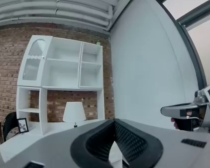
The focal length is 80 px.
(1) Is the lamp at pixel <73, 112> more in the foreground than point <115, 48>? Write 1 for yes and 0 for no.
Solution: 1
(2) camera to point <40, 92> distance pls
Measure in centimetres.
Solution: 65.9 cm.
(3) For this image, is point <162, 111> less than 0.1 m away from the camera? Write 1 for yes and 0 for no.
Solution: 0
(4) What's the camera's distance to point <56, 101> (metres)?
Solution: Somewhere near 0.949 m.
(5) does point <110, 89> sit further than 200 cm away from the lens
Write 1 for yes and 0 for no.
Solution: 0
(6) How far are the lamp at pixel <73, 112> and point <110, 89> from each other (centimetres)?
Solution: Around 79.8 cm.
